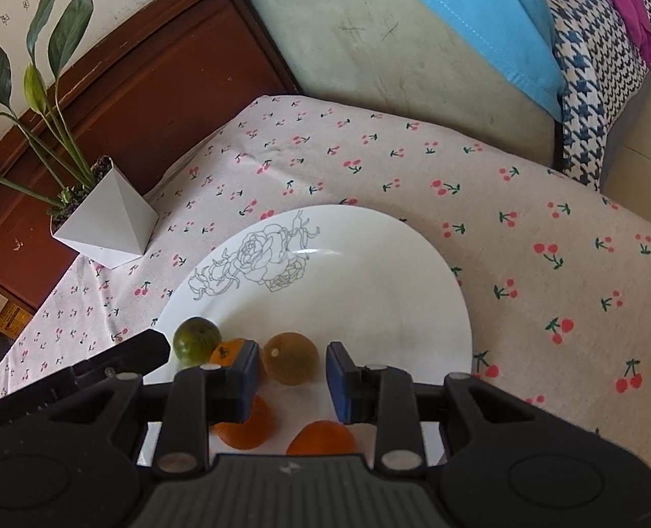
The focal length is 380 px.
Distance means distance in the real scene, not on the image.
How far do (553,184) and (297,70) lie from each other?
356mm

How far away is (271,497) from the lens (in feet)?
0.159

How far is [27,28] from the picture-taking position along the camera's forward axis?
18.00 inches

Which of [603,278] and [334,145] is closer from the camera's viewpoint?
[603,278]

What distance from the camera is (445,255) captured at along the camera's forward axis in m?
0.205

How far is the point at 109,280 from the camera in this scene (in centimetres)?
35.1

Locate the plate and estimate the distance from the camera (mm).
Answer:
(371,275), 213 mm

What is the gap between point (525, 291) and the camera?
175 mm

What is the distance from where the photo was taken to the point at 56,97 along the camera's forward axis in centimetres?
25.8

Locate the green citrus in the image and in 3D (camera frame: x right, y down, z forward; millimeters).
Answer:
(197,340), at (-67, 41, 190)

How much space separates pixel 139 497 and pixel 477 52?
286mm

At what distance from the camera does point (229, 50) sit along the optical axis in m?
0.383

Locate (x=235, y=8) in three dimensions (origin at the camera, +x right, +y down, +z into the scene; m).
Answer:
(-0.097, -0.296, 0.360)

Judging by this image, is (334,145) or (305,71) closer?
(334,145)

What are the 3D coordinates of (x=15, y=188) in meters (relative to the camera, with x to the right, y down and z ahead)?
(-0.305, -0.076, 0.281)

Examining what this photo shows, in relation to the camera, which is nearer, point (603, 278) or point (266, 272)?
point (603, 278)

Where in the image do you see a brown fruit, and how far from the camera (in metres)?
(291,357), 0.178 metres

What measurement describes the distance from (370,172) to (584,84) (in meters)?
0.215

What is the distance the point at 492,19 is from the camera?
19.2 cm

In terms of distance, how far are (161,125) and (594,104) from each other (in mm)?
448
